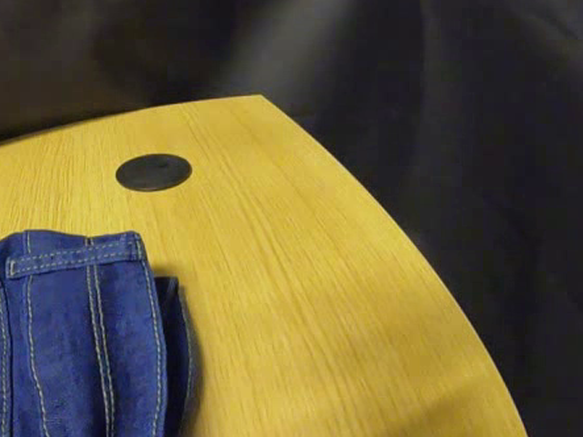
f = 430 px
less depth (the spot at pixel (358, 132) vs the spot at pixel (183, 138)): The spot at pixel (183, 138).
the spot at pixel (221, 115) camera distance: 39 centimetres.
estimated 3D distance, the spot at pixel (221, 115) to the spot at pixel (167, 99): 6 centimetres.
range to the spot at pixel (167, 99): 40 centimetres.
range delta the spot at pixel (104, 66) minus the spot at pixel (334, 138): -15 centimetres.
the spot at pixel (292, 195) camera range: 29 centimetres.
